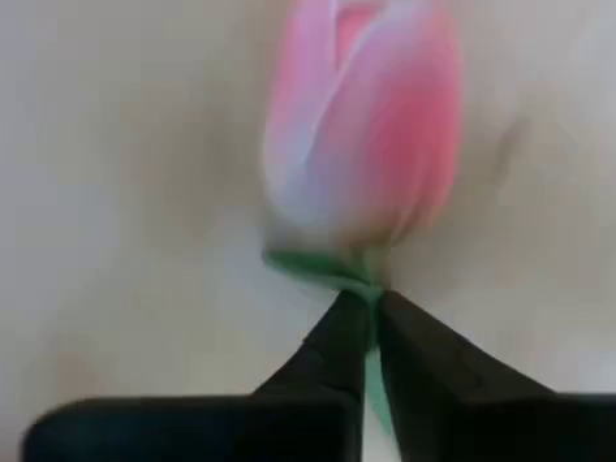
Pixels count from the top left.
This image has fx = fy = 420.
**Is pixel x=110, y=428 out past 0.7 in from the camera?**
Yes

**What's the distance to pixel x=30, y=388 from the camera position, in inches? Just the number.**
5.4

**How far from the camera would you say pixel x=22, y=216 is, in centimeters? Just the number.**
11.2

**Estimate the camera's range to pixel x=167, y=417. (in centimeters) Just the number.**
3.5

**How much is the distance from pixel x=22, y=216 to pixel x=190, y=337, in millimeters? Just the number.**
55

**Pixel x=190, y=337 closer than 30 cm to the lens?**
Yes

